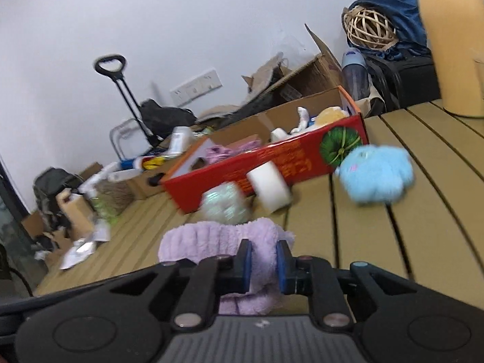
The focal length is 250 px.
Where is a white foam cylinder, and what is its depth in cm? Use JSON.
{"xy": [270, 187], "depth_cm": 29.5}
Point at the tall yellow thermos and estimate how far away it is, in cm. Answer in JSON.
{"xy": [456, 36], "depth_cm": 23.9}
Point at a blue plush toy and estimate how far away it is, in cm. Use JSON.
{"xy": [378, 175], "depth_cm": 24.0}
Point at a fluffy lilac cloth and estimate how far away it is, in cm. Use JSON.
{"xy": [214, 240], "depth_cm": 15.3}
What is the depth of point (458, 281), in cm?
13.4
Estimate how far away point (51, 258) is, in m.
1.078
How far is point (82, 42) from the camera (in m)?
0.982
